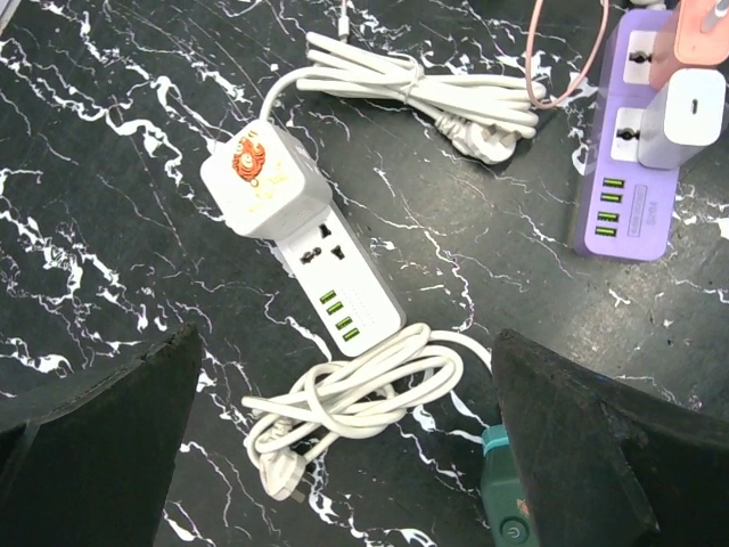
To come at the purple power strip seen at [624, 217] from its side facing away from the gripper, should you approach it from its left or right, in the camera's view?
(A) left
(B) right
(B)

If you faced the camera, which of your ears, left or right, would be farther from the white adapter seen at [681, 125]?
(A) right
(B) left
(A)

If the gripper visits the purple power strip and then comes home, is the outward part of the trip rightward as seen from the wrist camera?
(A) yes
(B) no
(A)

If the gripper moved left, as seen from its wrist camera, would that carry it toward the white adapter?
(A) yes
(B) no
(B)

